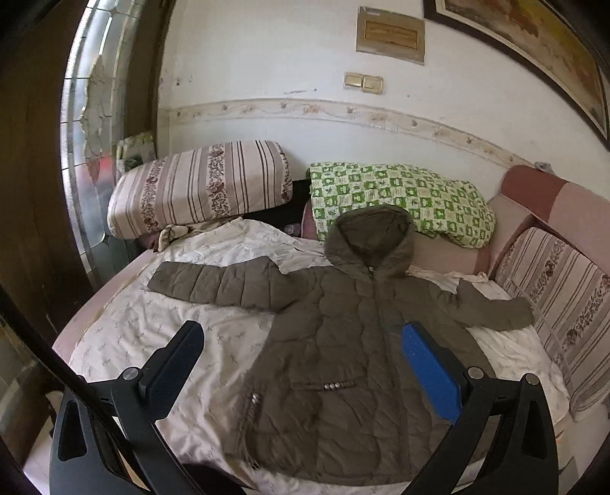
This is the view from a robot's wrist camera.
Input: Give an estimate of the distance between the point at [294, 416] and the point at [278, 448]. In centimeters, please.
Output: about 6.4 cm
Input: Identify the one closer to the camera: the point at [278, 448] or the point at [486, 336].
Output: the point at [278, 448]
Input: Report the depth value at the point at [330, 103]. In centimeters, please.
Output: about 88.0 cm
